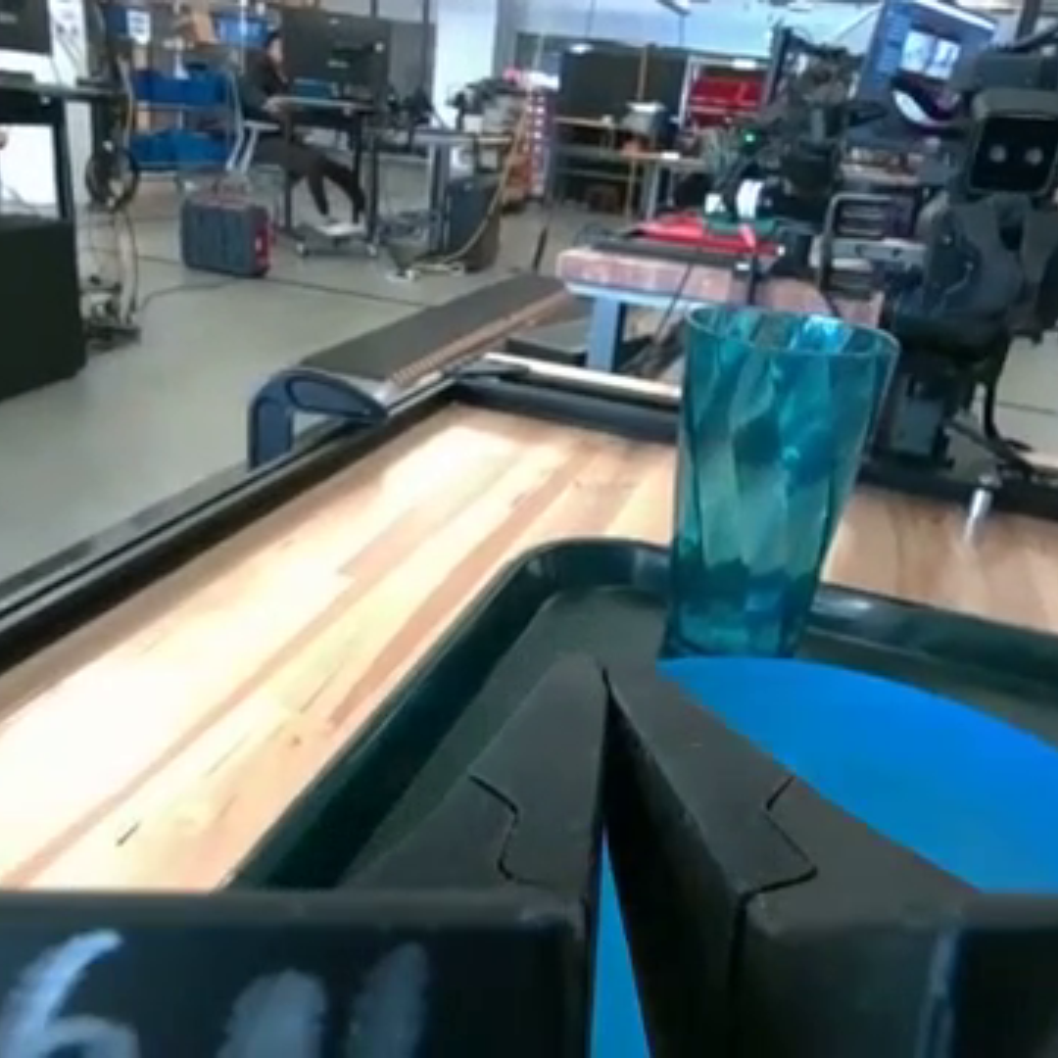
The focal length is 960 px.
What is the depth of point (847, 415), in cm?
40.5
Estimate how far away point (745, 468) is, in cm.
41.7
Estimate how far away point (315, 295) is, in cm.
521.1
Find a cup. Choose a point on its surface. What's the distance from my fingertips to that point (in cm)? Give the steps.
Where the fingertips would meet: pixel (609, 704), depth ≈ 11.0 cm
Cup: pixel (786, 368), depth ≈ 39.5 cm
Ahead = object depth - fingertip depth = 39.5 - 11.0 = 28.5 cm
Right of the fingertips ≈ 10.0 cm
Down from the fingertips ≈ -8.9 cm
Total distance = sqrt(ahead^2 + right^2 + down^2) = sqrt(28.5^2 + 10.0^2 + (-8.9)^2) = 31.5 cm
